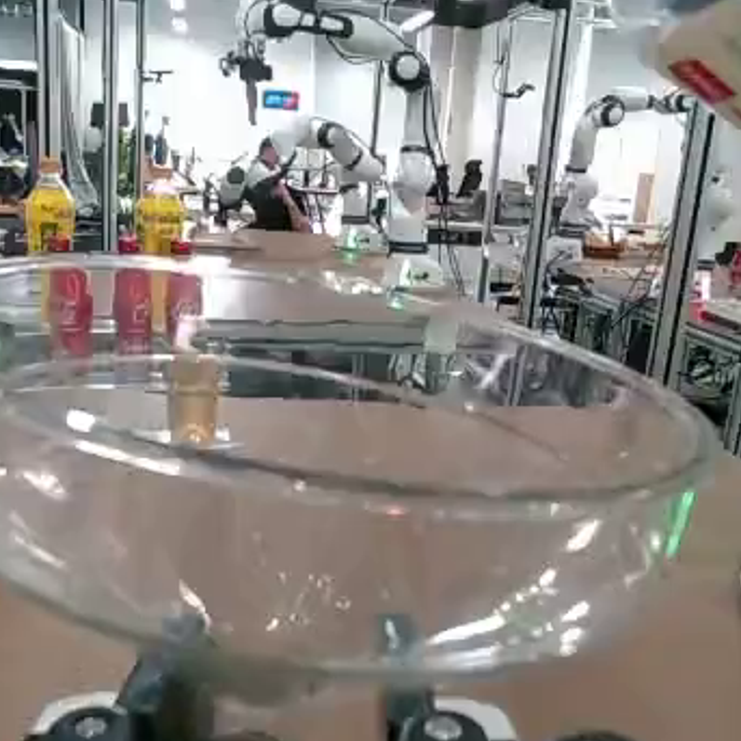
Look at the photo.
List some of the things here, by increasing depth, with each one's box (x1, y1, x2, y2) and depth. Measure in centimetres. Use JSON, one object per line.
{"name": "red soda can", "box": [48, 238, 93, 359], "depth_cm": 20.6}
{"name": "red soda can", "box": [112, 238, 151, 356], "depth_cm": 21.8}
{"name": "red soda can", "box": [166, 240, 203, 348], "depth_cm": 22.5}
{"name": "yellow drink bottle", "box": [136, 181, 186, 335], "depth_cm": 106.7}

